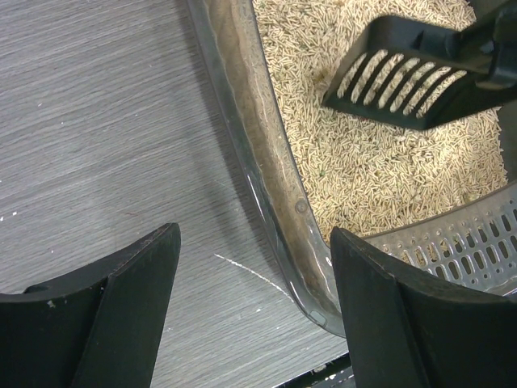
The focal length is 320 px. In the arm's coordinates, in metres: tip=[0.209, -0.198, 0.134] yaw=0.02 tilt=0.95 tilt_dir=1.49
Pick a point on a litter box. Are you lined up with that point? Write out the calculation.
Litter box: at (465, 246)
Where the gripper would land if lowered vertically: (235, 224)
Offset right in the picture: about 0.154 m
Offset up in the picture: about -0.012 m
Picture right, in the arm's axes = (cos(yaw), sin(yaw)) = (cos(0.02), sin(0.02)) = (1.000, 0.020)
Picture up, in the arm's axes = (-sin(yaw), cos(yaw)) = (-0.020, 1.000)
Move = offset right * picture right + offset up * picture up = 0.154 * (1.000, 0.020) + (-0.012) * (-0.020, 1.000) = (0.154, -0.009) m
New position = tip + move = (0.209, -0.198) + (0.154, -0.009) = (0.363, -0.207) m
Length of the move = sqrt(0.154^2 + (-0.009)^2) = 0.154 m
Lined up (within 0.02 m)? 0.154 >= 0.02, so no
